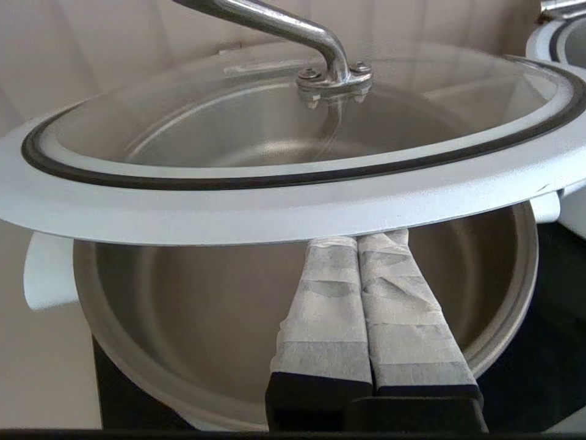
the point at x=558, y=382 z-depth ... 305 mm
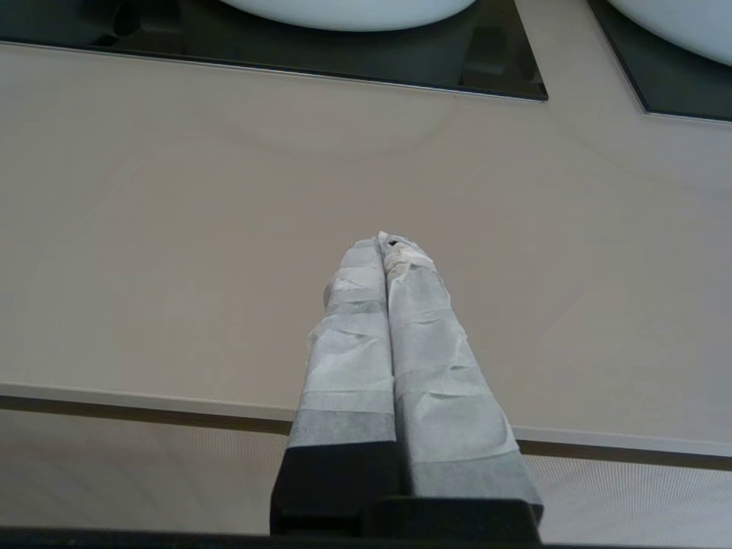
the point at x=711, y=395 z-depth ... 255 mm
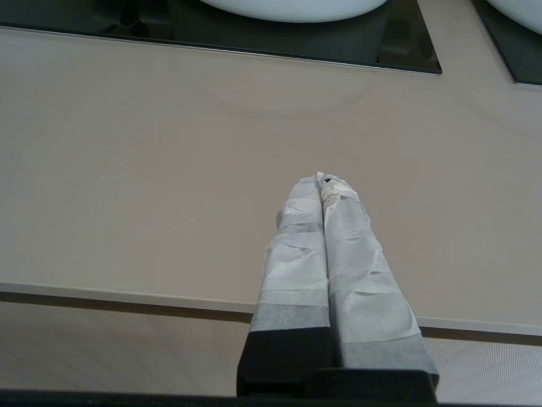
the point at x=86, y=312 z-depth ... 227 mm
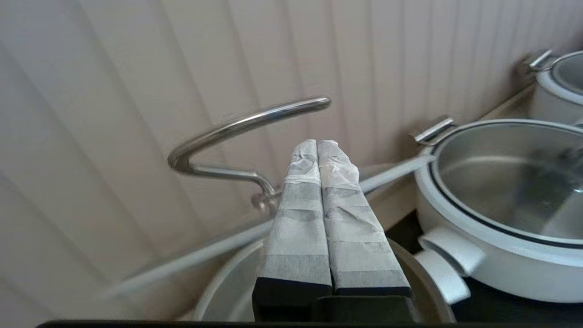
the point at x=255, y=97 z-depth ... 432 mm
